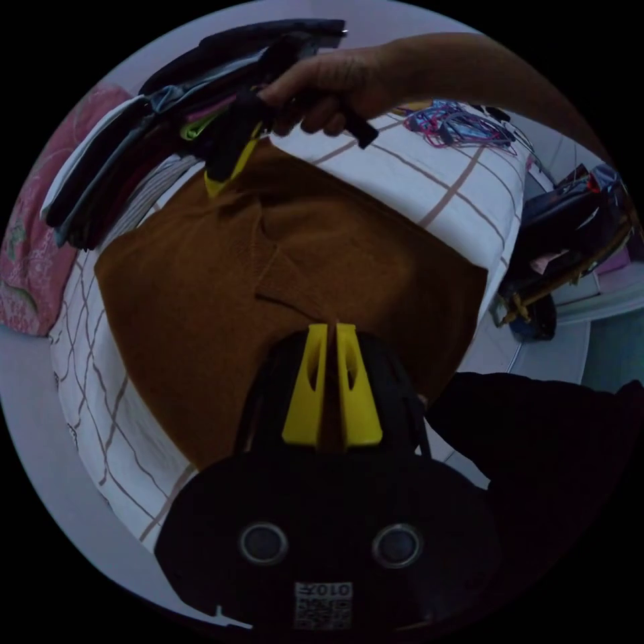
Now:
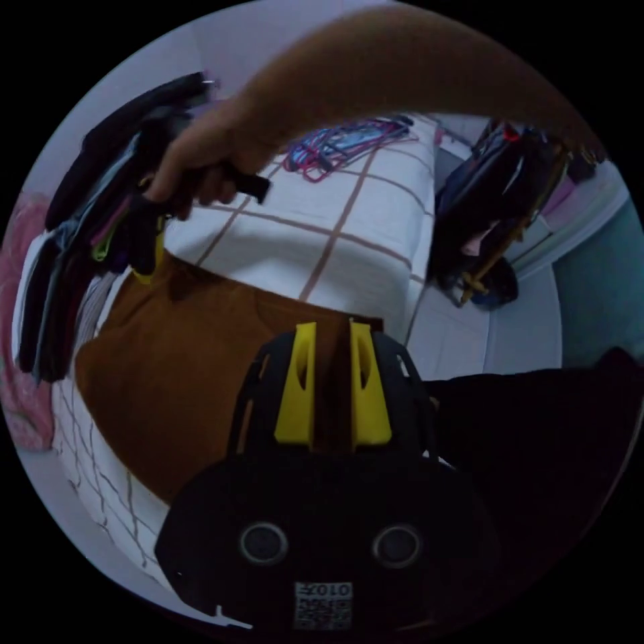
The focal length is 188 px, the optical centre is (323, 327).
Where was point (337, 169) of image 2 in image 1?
[453, 146]
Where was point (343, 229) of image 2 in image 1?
[459, 190]
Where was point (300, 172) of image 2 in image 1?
[420, 134]
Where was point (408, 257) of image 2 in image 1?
[503, 238]
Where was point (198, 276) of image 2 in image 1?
[314, 172]
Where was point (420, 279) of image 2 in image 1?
[506, 264]
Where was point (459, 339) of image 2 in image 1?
[488, 357]
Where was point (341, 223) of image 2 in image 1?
[457, 185]
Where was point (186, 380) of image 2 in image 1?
[277, 255]
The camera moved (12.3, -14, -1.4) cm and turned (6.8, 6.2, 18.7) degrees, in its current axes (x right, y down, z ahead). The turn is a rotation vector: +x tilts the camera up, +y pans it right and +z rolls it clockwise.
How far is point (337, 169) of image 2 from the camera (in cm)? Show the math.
Same point in image 1: (453, 146)
Lens distortion: too large to triangulate
Depth by eye ~ 42.5 cm
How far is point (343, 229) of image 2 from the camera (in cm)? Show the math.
Same point in image 1: (459, 190)
Lens distortion: too large to triangulate
Depth by eye ~ 37.7 cm
